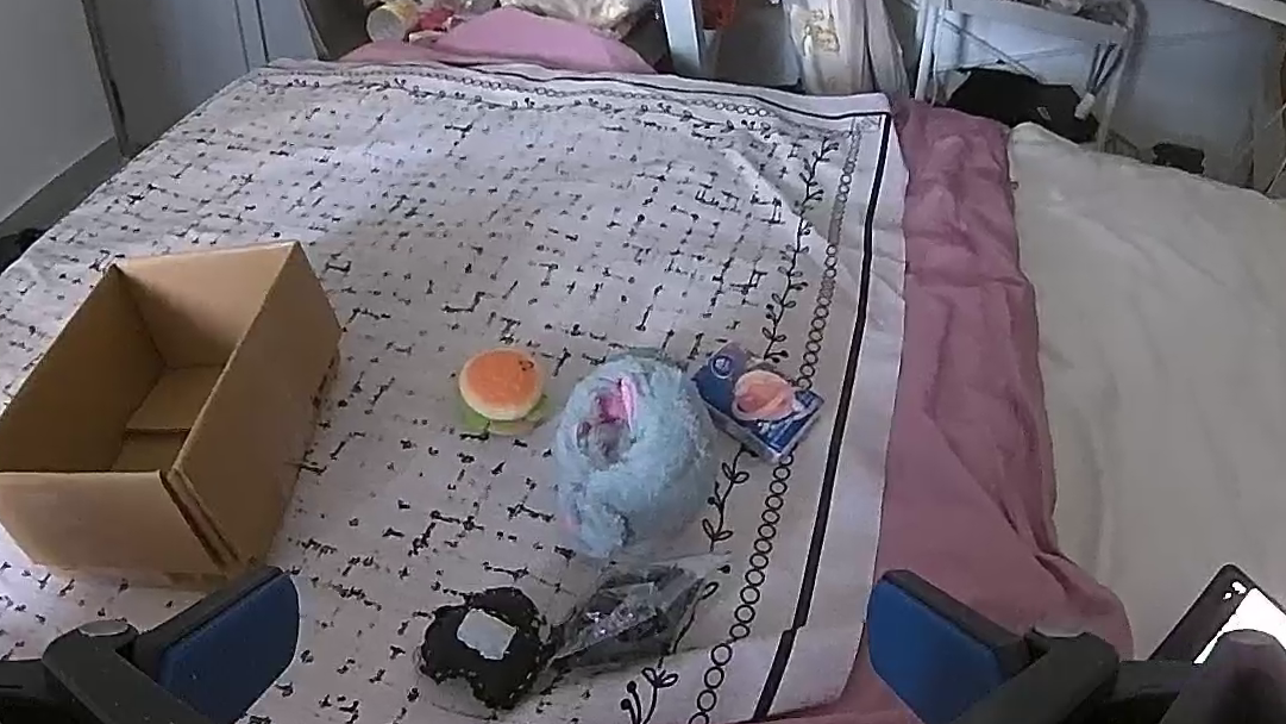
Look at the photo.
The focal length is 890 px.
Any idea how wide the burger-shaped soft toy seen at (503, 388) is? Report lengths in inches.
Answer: Approx. 2.0 in.
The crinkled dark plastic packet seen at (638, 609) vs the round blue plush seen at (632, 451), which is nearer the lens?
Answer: The crinkled dark plastic packet.
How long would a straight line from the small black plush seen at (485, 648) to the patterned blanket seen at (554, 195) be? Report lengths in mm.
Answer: Approx. 431 mm.
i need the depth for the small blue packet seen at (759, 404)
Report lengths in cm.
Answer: Approx. 51.5 cm.
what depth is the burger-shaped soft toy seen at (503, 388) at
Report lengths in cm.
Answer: Approx. 51.2 cm.
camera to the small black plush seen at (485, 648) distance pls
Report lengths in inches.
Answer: Approx. 15.4 in.
